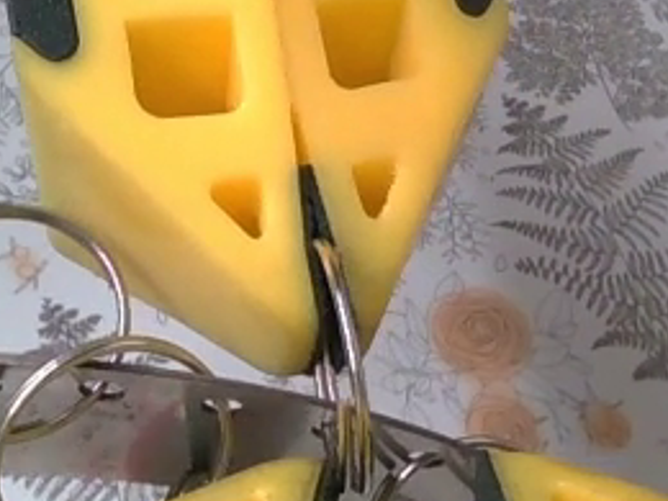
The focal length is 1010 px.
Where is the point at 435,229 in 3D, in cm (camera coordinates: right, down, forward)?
(4.3, -0.9, 42.2)

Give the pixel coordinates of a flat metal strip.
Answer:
(186, 407)

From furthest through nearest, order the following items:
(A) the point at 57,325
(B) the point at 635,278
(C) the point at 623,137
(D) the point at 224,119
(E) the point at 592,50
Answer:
(E) the point at 592,50 → (C) the point at 623,137 → (B) the point at 635,278 → (A) the point at 57,325 → (D) the point at 224,119

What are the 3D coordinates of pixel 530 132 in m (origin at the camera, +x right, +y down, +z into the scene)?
(0.092, -0.056, 0.465)

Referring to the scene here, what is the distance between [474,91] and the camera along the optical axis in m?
0.11

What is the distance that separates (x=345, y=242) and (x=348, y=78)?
23mm

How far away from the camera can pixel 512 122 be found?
0.47 metres

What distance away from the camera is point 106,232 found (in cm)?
10.7

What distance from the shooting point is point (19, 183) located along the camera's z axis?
40.8 cm

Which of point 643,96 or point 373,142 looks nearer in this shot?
point 373,142

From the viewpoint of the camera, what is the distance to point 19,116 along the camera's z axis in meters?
0.43

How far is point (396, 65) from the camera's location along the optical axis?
0.11m

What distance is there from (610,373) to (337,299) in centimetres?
31.5

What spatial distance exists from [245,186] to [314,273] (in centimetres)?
1.1

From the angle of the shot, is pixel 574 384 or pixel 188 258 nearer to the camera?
pixel 188 258

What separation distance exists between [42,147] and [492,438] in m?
0.29

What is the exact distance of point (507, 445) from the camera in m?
0.37

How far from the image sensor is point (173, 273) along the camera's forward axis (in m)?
0.10
